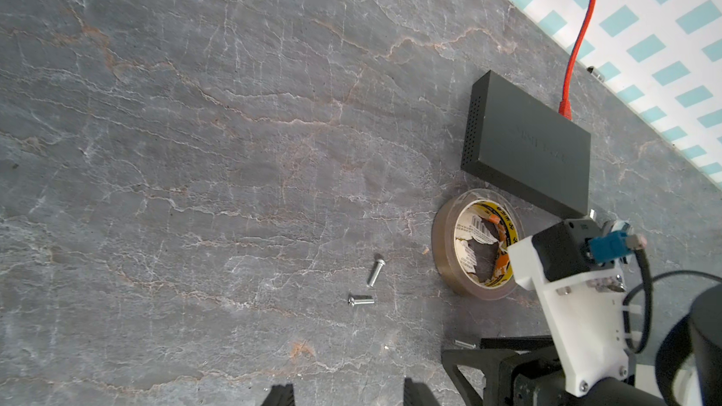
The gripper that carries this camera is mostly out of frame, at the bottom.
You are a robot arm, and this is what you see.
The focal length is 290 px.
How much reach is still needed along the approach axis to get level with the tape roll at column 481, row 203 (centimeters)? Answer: 20.6 cm.
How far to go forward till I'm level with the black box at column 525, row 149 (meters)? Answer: Roughly 0.248 m ahead of the tips.
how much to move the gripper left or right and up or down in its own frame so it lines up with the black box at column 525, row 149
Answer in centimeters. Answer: Aligning the claw with the black box at column 525, row 149 in the end effector's frame takes 18.9 cm to the right and 2.9 cm up.
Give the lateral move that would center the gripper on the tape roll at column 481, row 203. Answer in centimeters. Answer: Best guess: 13.4 cm to the right.
